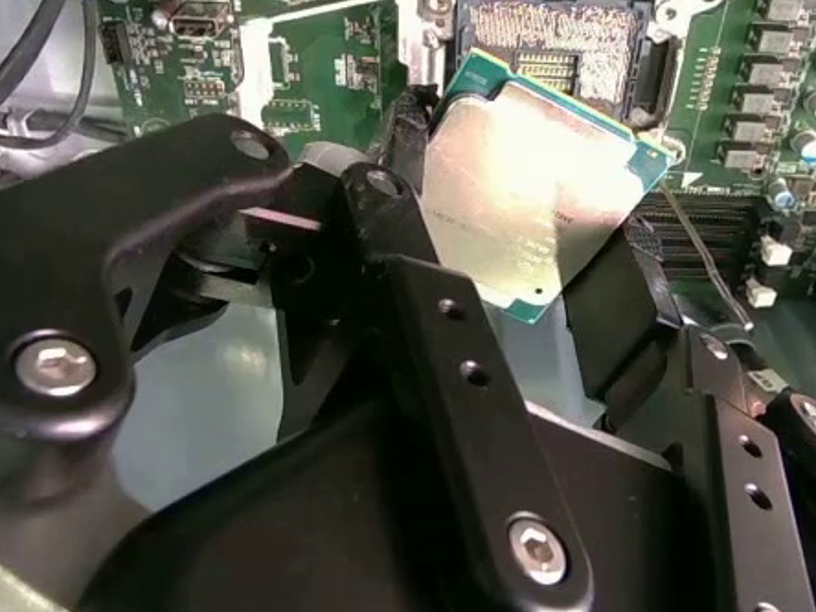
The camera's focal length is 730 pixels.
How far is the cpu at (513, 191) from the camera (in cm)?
14.5
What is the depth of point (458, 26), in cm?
22.4
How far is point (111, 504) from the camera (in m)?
0.065
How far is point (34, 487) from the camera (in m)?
0.062
